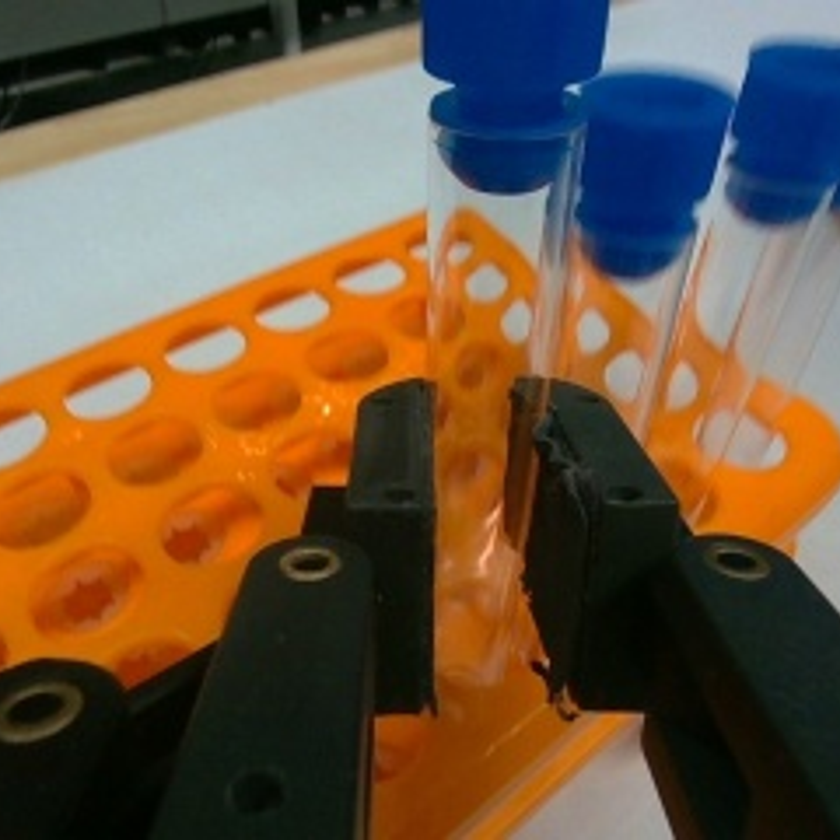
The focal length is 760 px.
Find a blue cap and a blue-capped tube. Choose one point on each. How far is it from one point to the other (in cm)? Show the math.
Blue cap: pixel (656, 113), depth ≈ 6.7 cm
Blue-capped tube: pixel (512, 57), depth ≈ 5.6 cm
Offset across the image ≈ 1.4 cm
Depth offset = 6.7 − 5.6 = 1.1 cm
Straight-line distance = √(offset across the image² + depth offset²) = √(1.4² + 1.1²) = 1.8 cm
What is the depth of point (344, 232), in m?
0.290
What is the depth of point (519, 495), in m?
0.082
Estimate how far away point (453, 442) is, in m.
0.077
